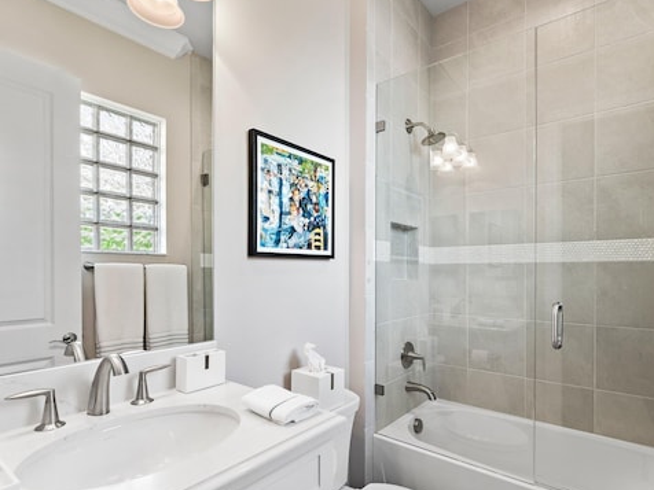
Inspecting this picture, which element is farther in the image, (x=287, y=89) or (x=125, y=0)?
(x=287, y=89)

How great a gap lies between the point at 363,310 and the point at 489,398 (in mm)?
910

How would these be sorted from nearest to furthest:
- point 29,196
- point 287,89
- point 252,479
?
point 252,479
point 29,196
point 287,89

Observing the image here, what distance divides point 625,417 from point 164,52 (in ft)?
7.96

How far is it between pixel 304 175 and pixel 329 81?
51cm

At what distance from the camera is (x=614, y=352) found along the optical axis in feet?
5.76

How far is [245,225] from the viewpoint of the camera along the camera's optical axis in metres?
1.43

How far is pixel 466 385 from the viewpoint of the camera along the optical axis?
211cm

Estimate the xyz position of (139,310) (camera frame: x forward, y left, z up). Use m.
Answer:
(1.12, 0.53, -0.19)

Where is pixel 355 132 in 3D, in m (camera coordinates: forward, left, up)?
(1.97, -0.15, 0.57)

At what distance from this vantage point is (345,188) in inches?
76.2

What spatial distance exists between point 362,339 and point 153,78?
1.38 meters

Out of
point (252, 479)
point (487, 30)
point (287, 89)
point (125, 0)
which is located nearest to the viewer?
point (252, 479)

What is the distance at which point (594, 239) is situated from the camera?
71.0 inches

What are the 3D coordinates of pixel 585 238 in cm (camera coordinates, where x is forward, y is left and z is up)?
(182, -129, 3)

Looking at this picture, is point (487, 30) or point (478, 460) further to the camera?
point (487, 30)

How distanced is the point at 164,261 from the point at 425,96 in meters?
1.71

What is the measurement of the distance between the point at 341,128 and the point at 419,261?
85cm

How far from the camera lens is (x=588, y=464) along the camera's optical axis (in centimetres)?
164

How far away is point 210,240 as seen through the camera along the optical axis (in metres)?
1.31

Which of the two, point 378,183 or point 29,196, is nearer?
point 29,196

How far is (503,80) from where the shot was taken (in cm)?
207

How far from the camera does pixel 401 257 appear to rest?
6.95 feet
